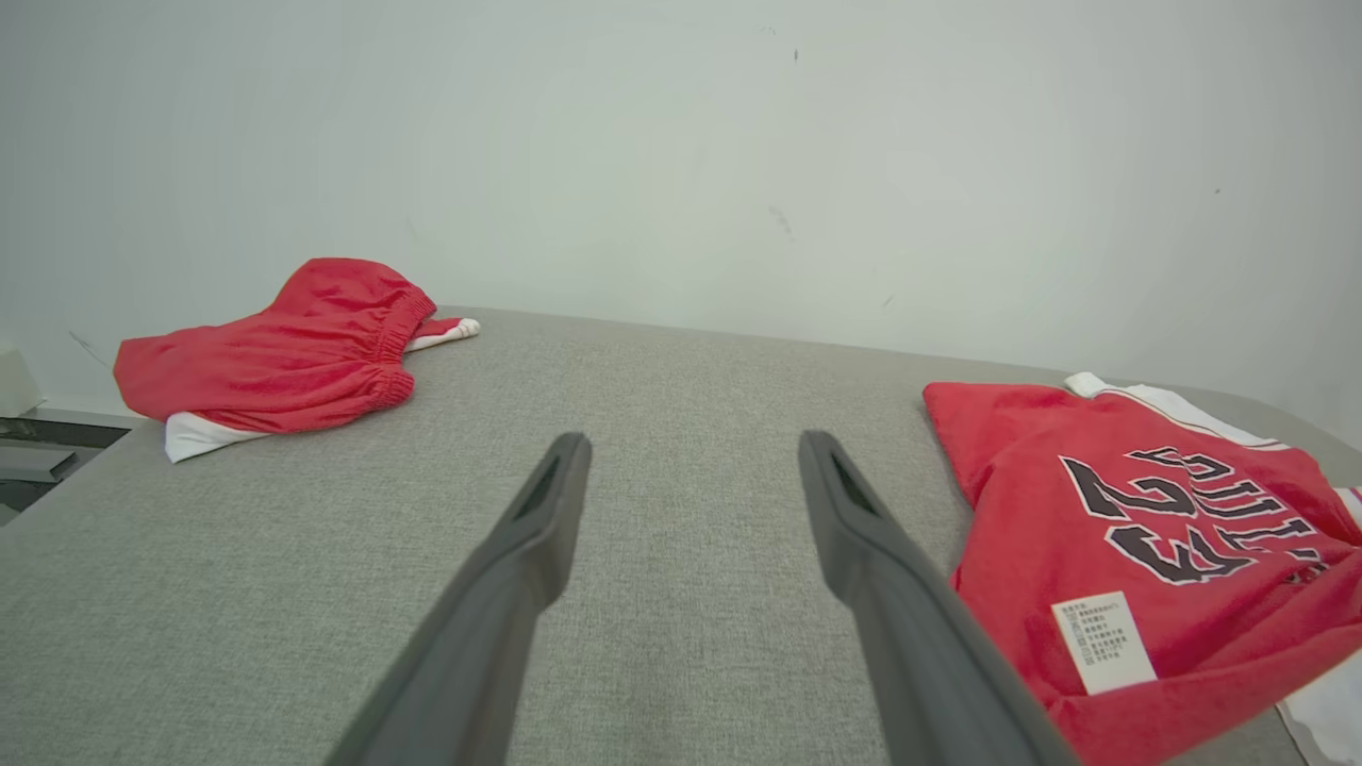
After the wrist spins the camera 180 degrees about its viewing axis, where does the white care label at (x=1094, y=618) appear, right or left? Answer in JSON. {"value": "left"}
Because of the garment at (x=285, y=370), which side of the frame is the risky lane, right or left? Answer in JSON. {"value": "left"}
